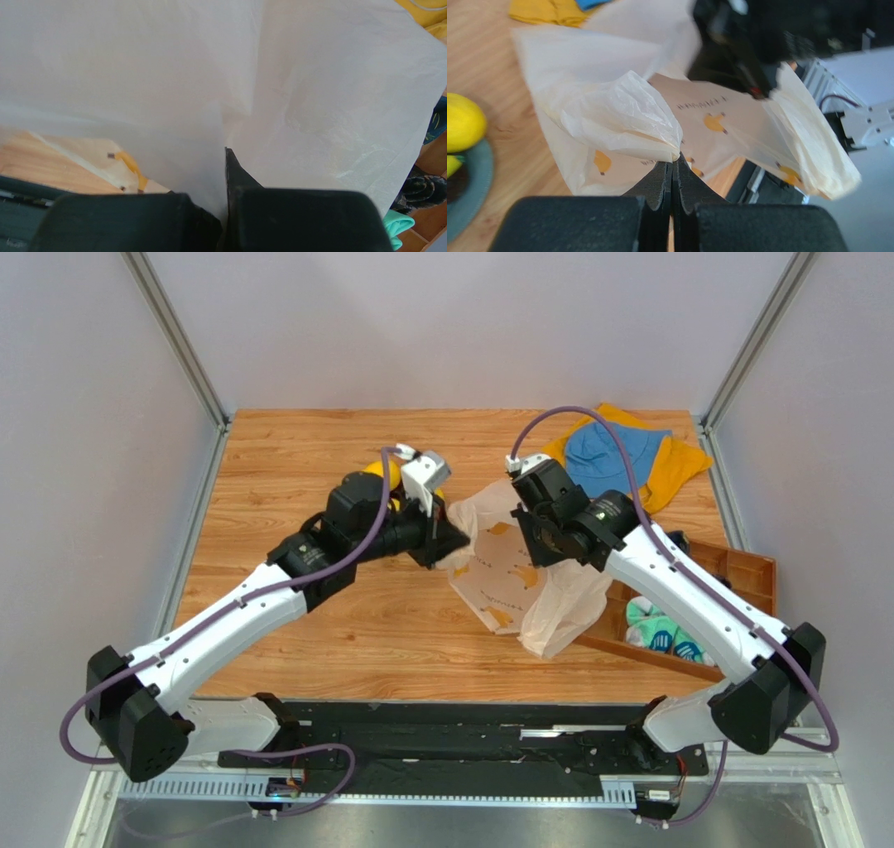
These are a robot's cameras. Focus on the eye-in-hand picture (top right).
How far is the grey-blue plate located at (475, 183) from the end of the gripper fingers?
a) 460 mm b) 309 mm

b

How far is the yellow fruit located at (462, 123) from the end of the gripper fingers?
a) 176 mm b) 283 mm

b

